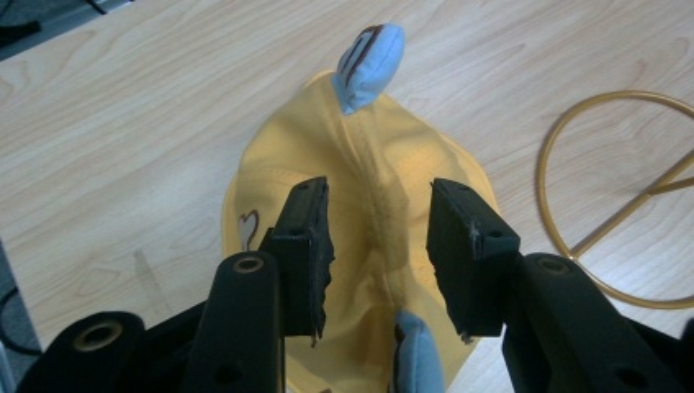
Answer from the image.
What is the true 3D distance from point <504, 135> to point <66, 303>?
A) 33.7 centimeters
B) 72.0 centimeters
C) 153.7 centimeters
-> A) 33.7 centimeters
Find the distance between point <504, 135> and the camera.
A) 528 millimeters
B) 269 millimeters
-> B) 269 millimeters
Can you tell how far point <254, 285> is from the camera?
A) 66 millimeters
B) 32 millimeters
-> A) 66 millimeters
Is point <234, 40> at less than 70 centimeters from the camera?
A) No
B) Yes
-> B) Yes
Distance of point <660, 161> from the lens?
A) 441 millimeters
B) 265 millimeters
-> B) 265 millimeters
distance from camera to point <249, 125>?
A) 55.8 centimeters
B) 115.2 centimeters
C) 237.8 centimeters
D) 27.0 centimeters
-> D) 27.0 centimeters
